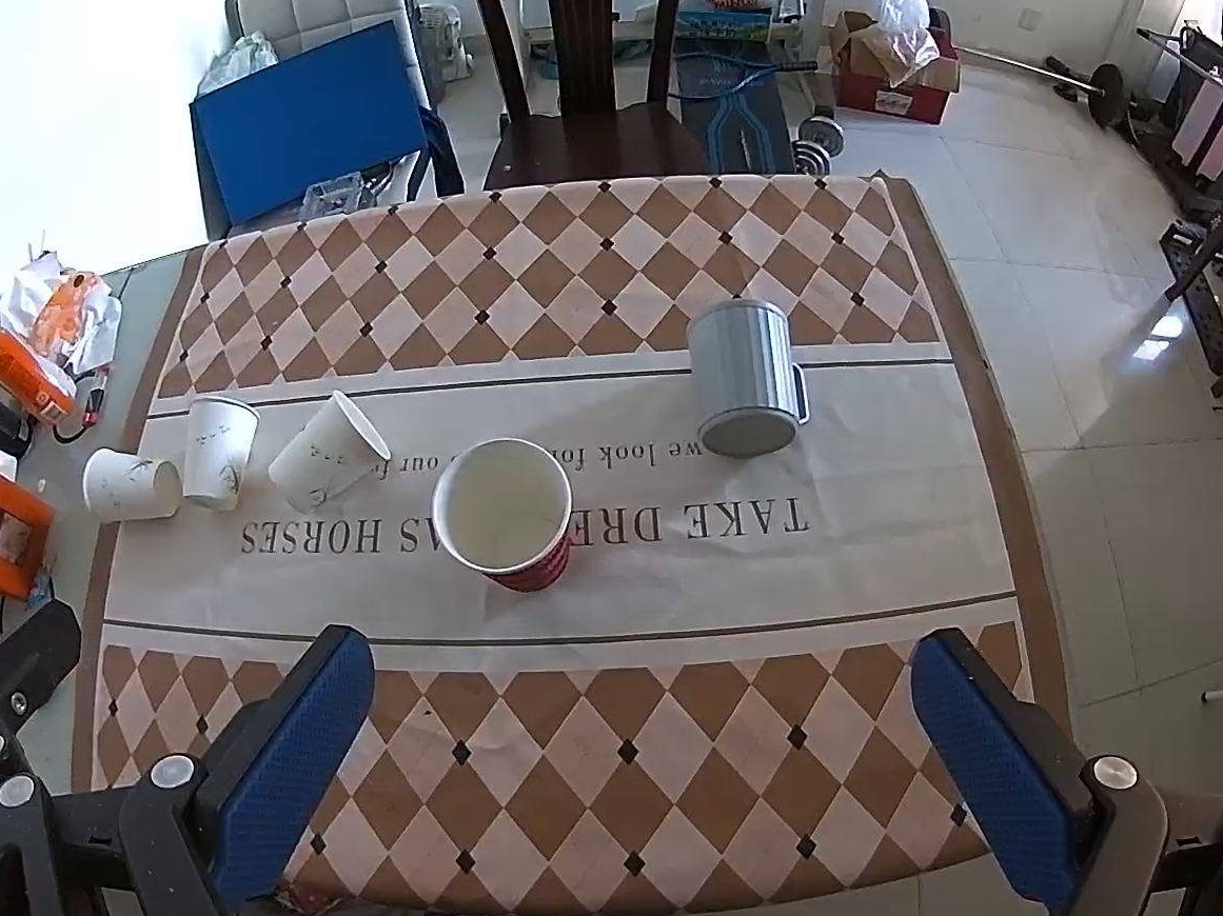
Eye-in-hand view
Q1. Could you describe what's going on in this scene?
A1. Two blue-padded gripper jaws reach over a table covered with a diamond-patterned cloth, where several paper cups and a metallic mug are set out. Behind the table are a dark wooden chair, a large blue panel and some exercise gear on a pale tiled floor. Assorted orange and white items are gathered at the left edge.

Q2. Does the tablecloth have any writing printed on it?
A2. Yes, there are words printed across its middle.

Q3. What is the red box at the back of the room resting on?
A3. The tiled floor.

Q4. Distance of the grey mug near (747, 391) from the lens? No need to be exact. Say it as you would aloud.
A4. forty-seven centimetres

